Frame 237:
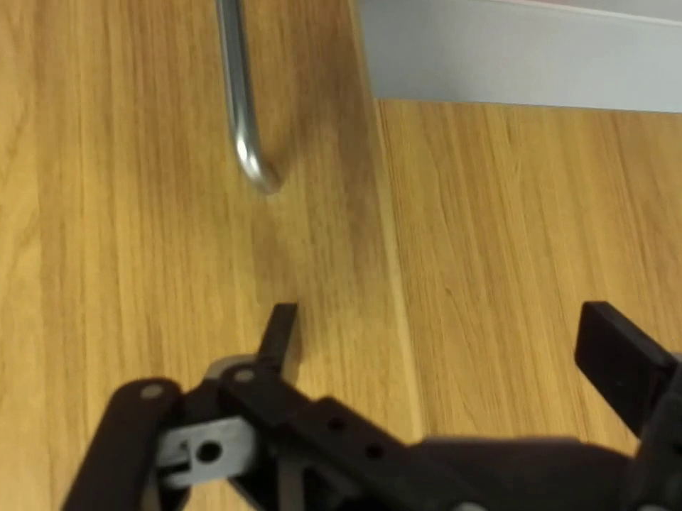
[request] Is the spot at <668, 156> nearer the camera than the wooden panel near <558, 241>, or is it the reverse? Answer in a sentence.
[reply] I'd say the wooden panel near <558, 241>.
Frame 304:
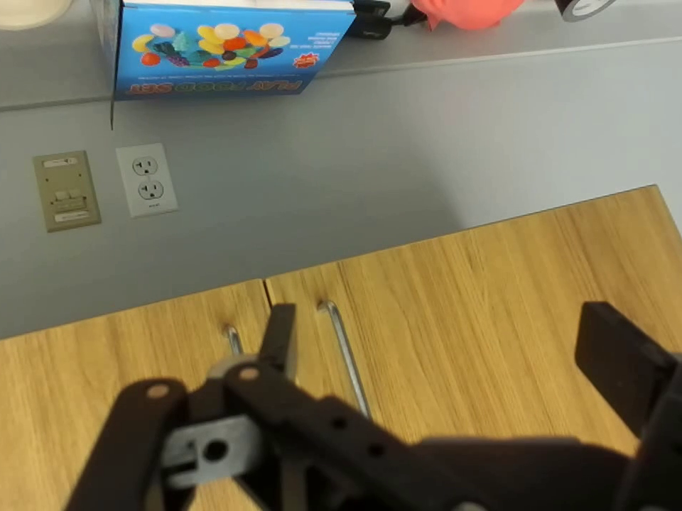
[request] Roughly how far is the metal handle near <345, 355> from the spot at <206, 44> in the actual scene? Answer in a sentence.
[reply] The distance is about 0.416 m.
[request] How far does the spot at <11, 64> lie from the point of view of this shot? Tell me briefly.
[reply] Roughly 0.745 m from the viewpoint.
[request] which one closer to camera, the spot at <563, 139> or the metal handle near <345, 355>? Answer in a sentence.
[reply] The metal handle near <345, 355> sits closer.
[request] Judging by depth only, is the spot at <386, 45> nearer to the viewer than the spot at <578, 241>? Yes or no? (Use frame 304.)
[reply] No
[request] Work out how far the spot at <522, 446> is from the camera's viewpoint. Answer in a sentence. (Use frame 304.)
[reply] The camera is 0.096 m from the spot at <522, 446>.
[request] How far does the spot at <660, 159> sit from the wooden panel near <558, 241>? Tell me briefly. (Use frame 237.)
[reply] About 0.169 m apart.
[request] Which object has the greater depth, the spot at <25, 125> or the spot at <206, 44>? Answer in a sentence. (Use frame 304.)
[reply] That would be the spot at <25, 125>.
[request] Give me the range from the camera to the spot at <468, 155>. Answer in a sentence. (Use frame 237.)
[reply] I'd estimate 0.446 m.
